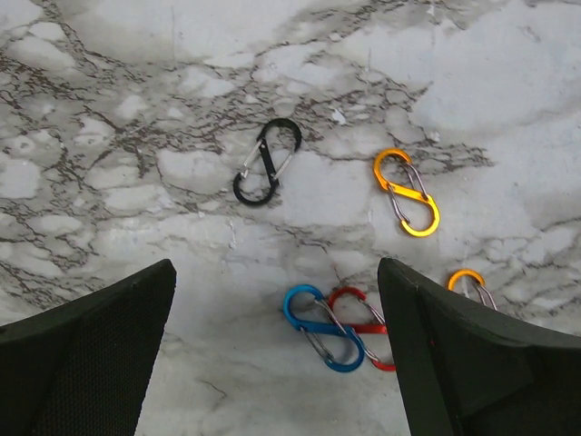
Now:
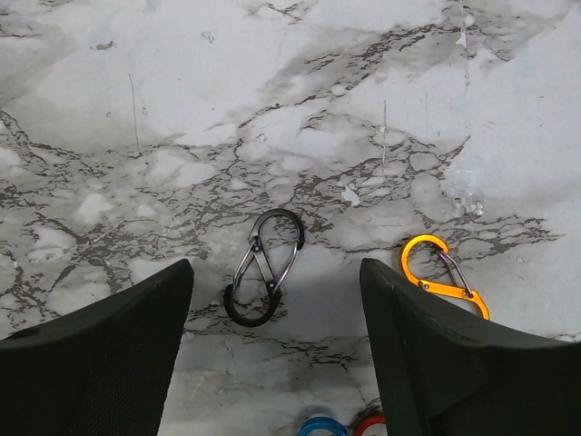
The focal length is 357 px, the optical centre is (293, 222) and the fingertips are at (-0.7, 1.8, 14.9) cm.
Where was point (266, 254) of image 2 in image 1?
[269, 155]
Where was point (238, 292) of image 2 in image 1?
[244, 183]
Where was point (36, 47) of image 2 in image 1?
out of view
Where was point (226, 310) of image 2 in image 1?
[234, 194]
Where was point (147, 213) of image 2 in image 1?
[176, 115]
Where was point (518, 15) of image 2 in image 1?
out of view
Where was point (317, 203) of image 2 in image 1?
[312, 120]
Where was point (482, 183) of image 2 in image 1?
[440, 117]
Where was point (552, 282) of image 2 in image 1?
[488, 197]
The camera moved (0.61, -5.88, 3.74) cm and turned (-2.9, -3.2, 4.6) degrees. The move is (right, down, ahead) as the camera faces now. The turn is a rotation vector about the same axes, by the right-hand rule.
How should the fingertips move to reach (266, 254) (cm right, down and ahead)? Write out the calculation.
In image 1: (269, 155)
Lens distortion: small
With the camera's turn undone = (269, 155) rotated by (2.9, 3.2, -4.6) degrees = (283, 138)
Parallax in y = 138 − 254 = -116 px
Pixels from centre = 138 − 222 = -84 px
Depth = (focal length × move down − pixels from centre × move ahead) ÷ parallax = (357 × (-5.88) − (-84) × 3.74) ÷ (-116) = (-2099.16 − (-314.16)) ÷ (-116) = -1785 ÷ (-116) = 15.4 cm
Right of the camera = (x − centre x) × depth ÷ focal length = (266 − 293) × 15.4 ÷ 357 = -1.2 cm
Down from the camera = (y − centre y) × depth ÷ focal length = (254 − 222) × 15.4 ÷ 357 = 1.4 cm
From the fingertips = (right, down, depth) − fingertips = (-1.2, 1.4, 15.4) − (-0.7, 1.8, 14.9) = (-0.5, -0.4, 0.5) cm
Is that point where the fingertips would close? maybe
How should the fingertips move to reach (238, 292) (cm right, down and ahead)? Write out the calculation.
In image 1: (244, 183)
Lens distortion: small
With the camera's turn undone = (244, 183) rotated by (2.9, 3.2, -4.6) degrees = (260, 168)
Parallax in y = 168 − 292 = -124 px
Pixels from centre = 168 − 222 = -54 px
Depth = (focal length × move down − pixels from centre × move ahead) ÷ parallax = (357 × (-5.88) − (-54) × 3.74) ÷ (-124) = (-2099.16 − (-201.96)) ÷ (-124) = -1897.2 ÷ (-124) = 15.3 cm
Right of the camera = (x − centre x) × depth ÷ focal length = (238 − 293) × 15.3 ÷ 357 = -2.4 cm
Down from the camera = (y − centre y) × depth ÷ focal length = (292 − 222) × 15.3 ÷ 357 = 3.0 cm
From the fingertips = (right, down, depth) − fingertips = (-2.4, 3.0, 15.3) − (-0.7, 1.8, 14.9) = (-1.7, 1.2, 0.4) cm
Is that point where the fingertips would close? maybe
